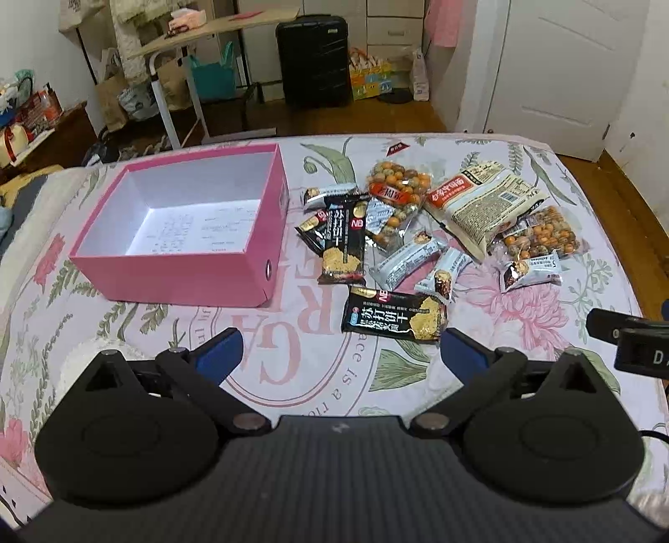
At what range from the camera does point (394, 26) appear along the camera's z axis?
4.653 ft

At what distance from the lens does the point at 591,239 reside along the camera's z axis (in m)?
0.41

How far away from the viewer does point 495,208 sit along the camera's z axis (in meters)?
0.40

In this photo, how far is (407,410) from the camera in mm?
299

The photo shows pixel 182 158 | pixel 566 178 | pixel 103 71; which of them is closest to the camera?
pixel 182 158

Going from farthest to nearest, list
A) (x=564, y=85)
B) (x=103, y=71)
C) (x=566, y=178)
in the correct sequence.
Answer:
1. (x=103, y=71)
2. (x=564, y=85)
3. (x=566, y=178)

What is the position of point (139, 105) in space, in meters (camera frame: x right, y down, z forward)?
(-1.096, -0.848, 1.324)

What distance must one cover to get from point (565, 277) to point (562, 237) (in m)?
0.06

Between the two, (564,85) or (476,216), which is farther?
(564,85)

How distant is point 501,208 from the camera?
39.4 cm

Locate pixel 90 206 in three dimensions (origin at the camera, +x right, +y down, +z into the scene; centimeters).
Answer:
(-57.8, -12.2, 55.5)

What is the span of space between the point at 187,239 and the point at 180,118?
133.7cm

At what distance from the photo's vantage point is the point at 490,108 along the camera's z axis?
48.24 inches

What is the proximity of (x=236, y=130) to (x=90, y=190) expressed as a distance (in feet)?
3.27

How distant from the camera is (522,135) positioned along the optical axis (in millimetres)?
1303

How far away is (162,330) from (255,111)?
5.214 ft

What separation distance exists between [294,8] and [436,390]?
1258 millimetres

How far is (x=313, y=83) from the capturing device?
1483mm

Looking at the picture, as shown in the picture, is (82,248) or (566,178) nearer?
(82,248)

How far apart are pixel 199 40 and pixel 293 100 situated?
2.448 ft

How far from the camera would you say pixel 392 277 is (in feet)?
1.24

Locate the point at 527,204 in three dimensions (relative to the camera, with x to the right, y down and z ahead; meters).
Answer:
(0.277, -0.080, 0.392)
